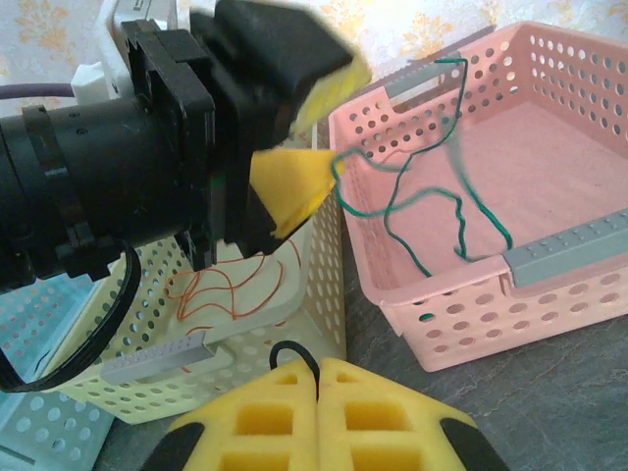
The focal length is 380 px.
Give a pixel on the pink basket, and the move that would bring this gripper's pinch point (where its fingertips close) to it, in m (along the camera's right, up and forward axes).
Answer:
(461,325), offset (0.075, -0.013, 0.106)

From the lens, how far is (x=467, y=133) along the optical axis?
409mm

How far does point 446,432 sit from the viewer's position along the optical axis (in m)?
0.060

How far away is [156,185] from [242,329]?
105 mm

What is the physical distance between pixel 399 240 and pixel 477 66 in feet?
0.680

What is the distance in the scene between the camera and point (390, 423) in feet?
0.238

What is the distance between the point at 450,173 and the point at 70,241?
0.330 metres

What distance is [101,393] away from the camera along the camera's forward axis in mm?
270

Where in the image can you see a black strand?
[304, 354]

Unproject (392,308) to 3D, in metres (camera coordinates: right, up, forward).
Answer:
(0.037, -0.037, 0.187)

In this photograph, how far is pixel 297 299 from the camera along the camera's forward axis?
0.209 meters

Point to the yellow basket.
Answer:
[329, 288]

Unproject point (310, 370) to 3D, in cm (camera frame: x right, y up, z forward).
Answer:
(-0.2, -3.0, 8.4)

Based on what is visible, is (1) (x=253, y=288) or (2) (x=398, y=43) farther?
(2) (x=398, y=43)

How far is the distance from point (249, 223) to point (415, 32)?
0.349 m

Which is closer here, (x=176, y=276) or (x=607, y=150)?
(x=607, y=150)

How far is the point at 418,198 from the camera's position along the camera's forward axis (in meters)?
0.364

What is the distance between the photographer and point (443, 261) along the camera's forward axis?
0.291 metres

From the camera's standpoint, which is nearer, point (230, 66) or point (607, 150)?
point (230, 66)

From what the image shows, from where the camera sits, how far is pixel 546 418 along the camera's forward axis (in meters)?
0.188
